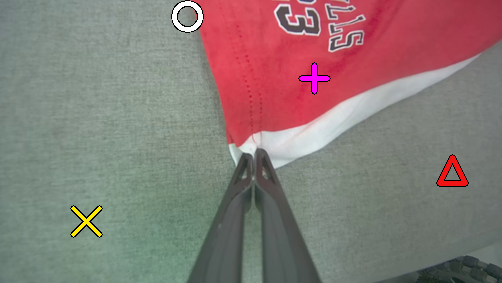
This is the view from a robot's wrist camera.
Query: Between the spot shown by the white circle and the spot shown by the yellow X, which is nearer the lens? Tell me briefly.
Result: The spot shown by the yellow X.
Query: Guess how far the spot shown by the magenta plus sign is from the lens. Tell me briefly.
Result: I'd say 114 millimetres.
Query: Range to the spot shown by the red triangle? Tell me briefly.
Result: The depth is 120 millimetres.
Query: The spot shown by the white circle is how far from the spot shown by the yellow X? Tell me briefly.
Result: Somewhere around 123 millimetres.
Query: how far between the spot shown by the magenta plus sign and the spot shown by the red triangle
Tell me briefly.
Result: 111 millimetres
